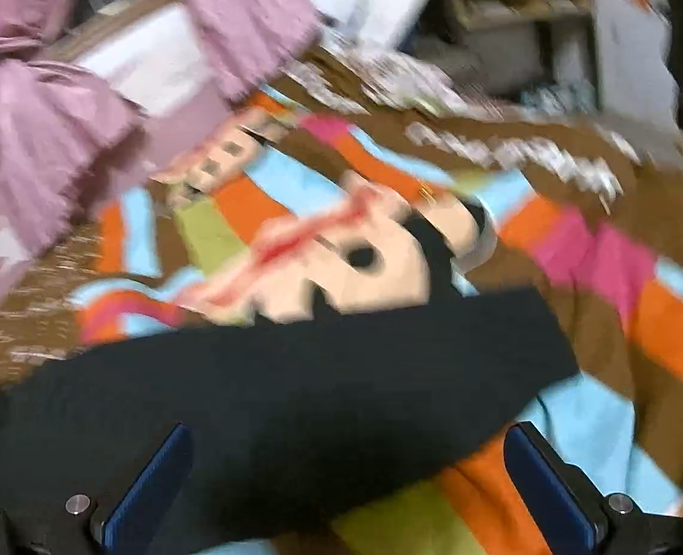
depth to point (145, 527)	7 centimetres.
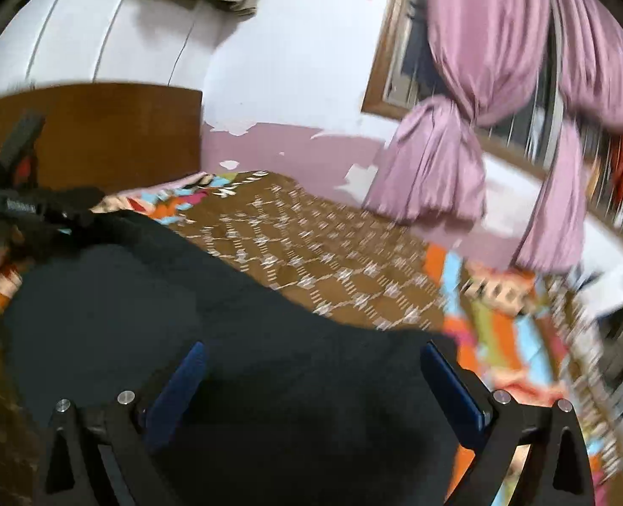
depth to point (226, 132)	125 centimetres.
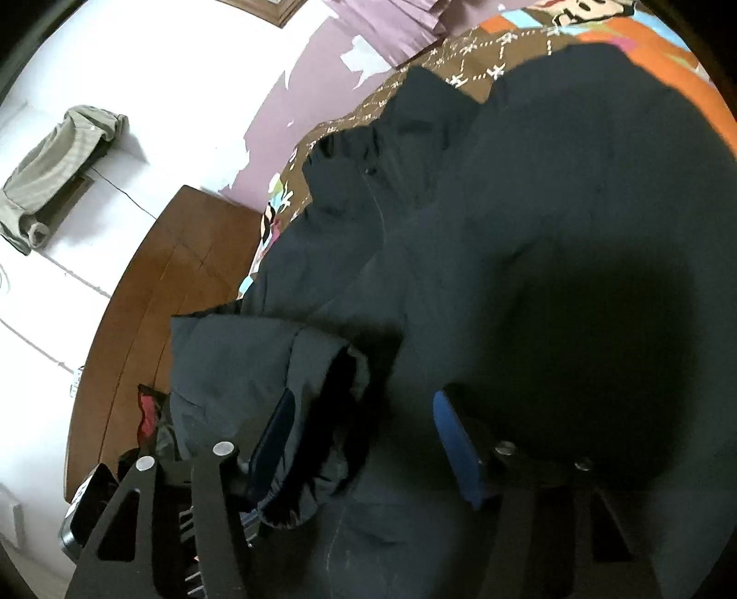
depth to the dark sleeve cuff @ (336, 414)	15 centimetres.
